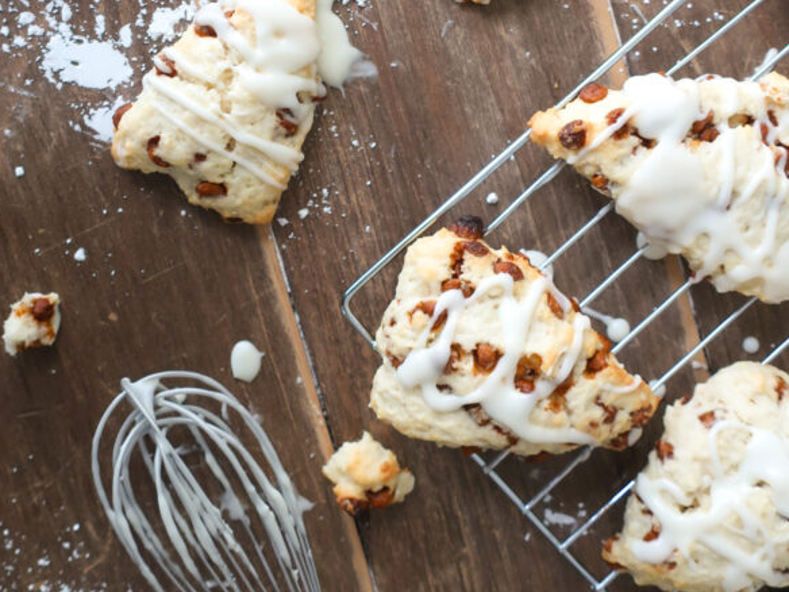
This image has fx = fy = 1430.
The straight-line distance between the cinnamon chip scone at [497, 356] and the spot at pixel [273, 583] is 11.5 cm.
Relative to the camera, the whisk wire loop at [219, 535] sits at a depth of 49.8 cm.
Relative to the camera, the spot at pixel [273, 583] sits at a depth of 49.4 cm.
